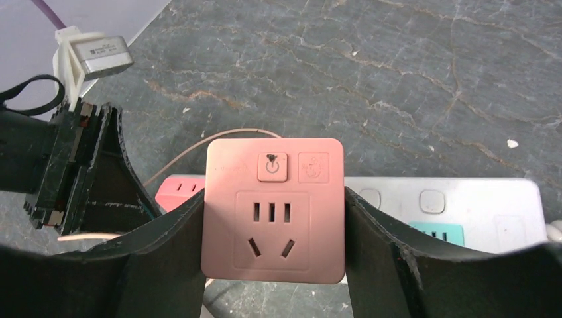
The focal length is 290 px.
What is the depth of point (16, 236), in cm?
39.0
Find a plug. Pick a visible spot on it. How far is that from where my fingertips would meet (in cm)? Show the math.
Where the fingertips would meet: pixel (276, 192), depth ≈ 15.0 cm
Plug: pixel (274, 213), depth ≈ 11.7 cm
Ahead = object depth - fingertip depth = 11.7 - 15.0 = -3.3 cm
Right of the fingertips ≈ -0.1 cm
Down from the fingertips ≈ 0.5 cm
Distance = √(ahead² + right² + down²) = √((-3.3)² + (-0.1)² + 0.5²) = 3.3 cm
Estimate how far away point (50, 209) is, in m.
0.19
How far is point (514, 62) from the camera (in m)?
0.23
